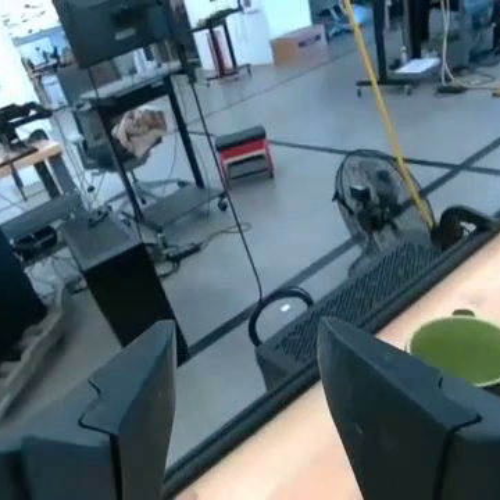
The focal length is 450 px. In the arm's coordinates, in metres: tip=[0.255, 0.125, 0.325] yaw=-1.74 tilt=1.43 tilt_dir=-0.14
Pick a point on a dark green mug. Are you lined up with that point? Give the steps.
Dark green mug: at (463, 345)
Where the gripper would land if lowered vertically: below the picture
Offset right in the picture ≈ 0.172 m
Offset up in the picture ≈ 0.229 m
Picture right, in the arm's axes = (cos(yaw), sin(yaw)) = (cos(-1.74), sin(-1.74)) = (-0.168, -0.986)
Picture up, in the arm's axes = (-sin(yaw), cos(yaw)) = (0.986, -0.168)
Move = offset right × picture right + offset up × picture up = 0.172 × (-0.168, -0.986) + 0.229 × (0.986, -0.168) = (0.197, -0.208) m
New position = tip + move = (0.255, 0.125) + (0.197, -0.208) = (0.452, -0.083) m
Length of the move = √(0.197² + (-0.208)²) = 0.286 m
Lined up (within 0.02 m)? 0.286 ≥ 0.02, so no
